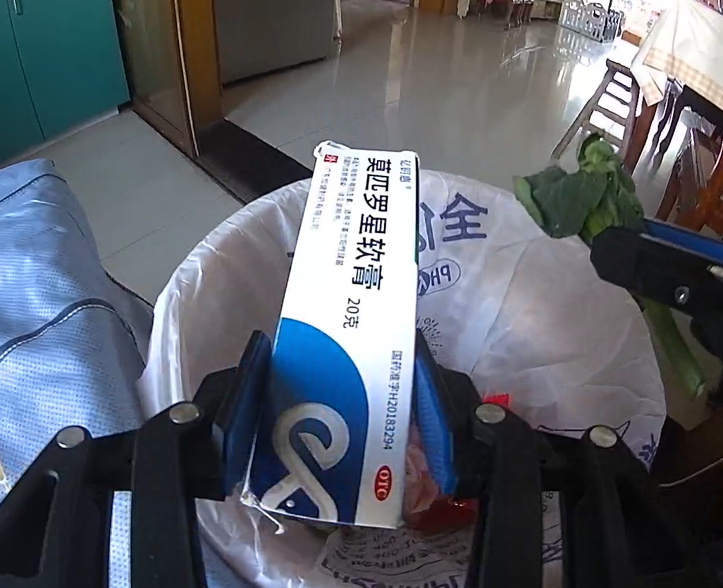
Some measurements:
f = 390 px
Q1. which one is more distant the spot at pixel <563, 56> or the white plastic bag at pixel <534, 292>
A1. Probably the spot at pixel <563, 56>.

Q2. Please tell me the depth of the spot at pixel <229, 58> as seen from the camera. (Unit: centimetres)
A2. I'd say 136.8 centimetres.

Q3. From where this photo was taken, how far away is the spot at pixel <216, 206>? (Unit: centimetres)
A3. About 98.0 centimetres from the camera.

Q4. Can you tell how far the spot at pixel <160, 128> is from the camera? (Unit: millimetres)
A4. The spot at pixel <160, 128> sits about 1183 millimetres away.

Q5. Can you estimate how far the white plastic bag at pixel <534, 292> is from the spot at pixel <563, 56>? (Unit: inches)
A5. Close to 144.4 inches.

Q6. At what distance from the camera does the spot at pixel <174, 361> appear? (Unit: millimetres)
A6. 162 millimetres, roughly.

